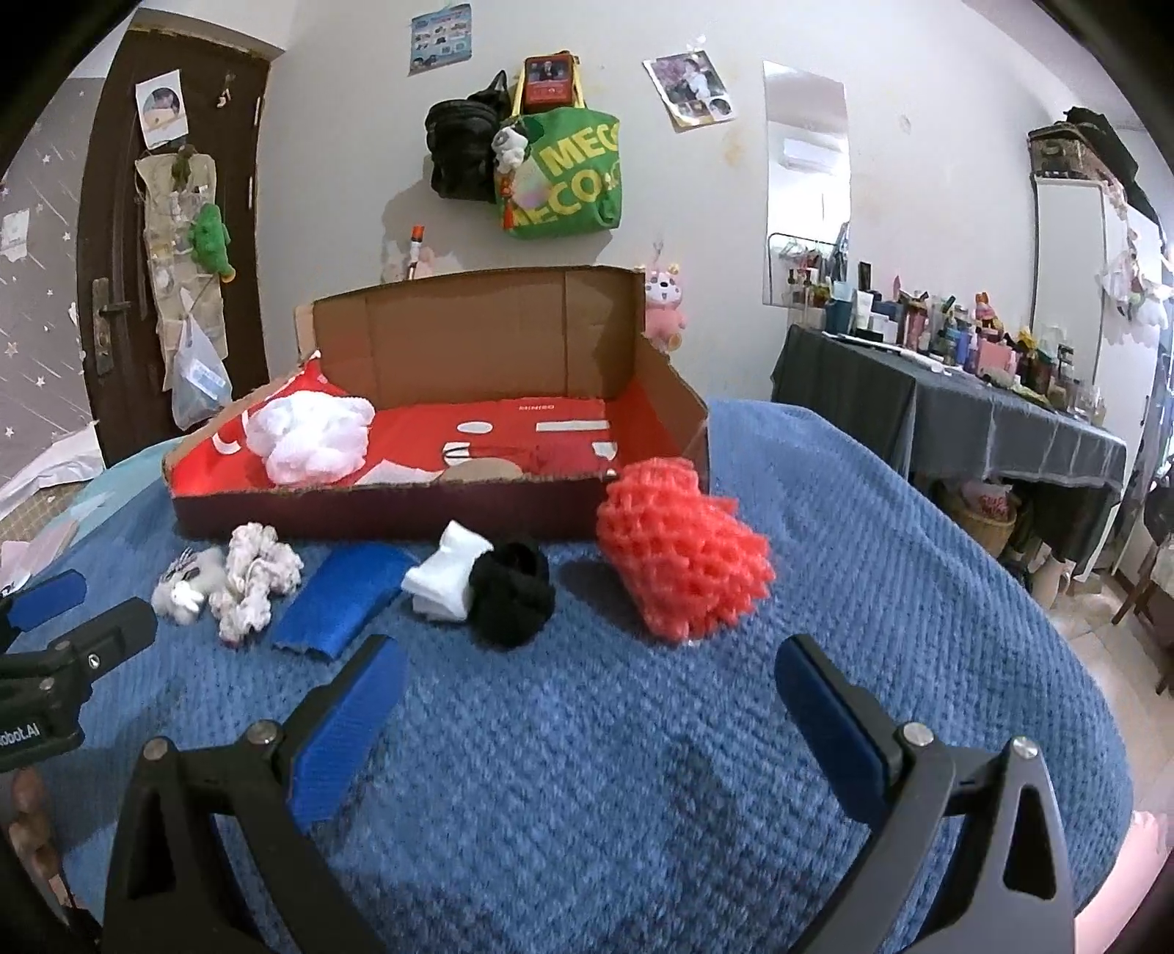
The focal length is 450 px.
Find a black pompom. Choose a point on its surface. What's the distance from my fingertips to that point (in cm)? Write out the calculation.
Where the fingertips would meet: pixel (591, 633), depth ≈ 12.9 cm
Black pompom: pixel (511, 577), depth ≈ 16.9 cm
Forward = object depth - fingertip depth = 16.9 - 12.9 = 4.0 cm
Right of the fingertips ≈ -3.0 cm
Down from the fingertips ≈ -1.0 cm
Distance = √(forward² + right² + down²) = √(4.0² + (-3.0)² + (-1.0)²) = 5.1 cm
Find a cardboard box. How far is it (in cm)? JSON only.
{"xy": [511, 332], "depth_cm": 42.3}
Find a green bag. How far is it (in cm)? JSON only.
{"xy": [564, 190], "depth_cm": 93.8}
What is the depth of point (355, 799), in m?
0.109
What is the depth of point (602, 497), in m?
0.218
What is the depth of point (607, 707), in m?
0.150
